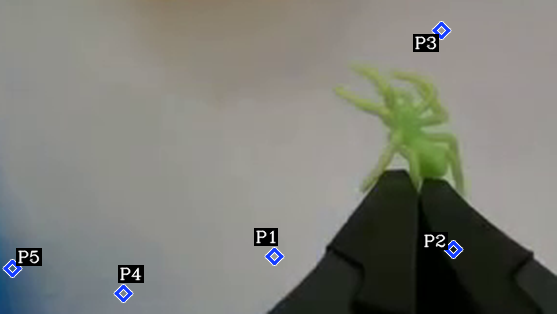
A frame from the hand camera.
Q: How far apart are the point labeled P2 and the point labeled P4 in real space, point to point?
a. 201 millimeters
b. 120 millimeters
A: a. 201 millimeters
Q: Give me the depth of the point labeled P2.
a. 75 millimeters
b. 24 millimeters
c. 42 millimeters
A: a. 75 millimeters
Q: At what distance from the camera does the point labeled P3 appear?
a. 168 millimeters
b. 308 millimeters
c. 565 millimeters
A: b. 308 millimeters
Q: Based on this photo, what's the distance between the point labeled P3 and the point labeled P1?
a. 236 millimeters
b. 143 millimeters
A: b. 143 millimeters
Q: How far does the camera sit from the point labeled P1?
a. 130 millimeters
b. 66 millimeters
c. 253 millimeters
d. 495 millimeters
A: c. 253 millimeters
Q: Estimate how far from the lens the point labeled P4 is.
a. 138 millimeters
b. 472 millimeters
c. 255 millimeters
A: c. 255 millimeters
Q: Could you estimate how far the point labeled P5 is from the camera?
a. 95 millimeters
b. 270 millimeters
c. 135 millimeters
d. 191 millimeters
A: b. 270 millimeters
